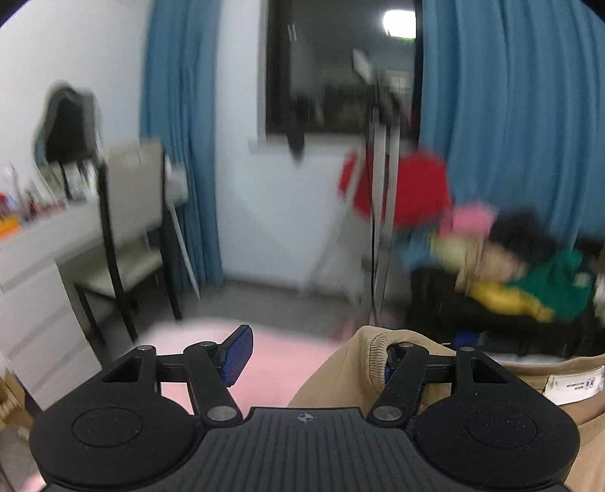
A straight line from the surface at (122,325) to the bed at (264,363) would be 131 centimetres long.
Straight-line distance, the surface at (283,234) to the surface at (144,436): 140 centimetres.
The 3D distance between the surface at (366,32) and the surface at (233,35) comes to 68 centimetres.
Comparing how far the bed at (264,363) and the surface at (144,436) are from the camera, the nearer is the surface at (144,436).
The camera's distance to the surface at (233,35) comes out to 106 centimetres.
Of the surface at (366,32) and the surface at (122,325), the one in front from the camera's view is the surface at (366,32).
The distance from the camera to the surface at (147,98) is 120 centimetres.
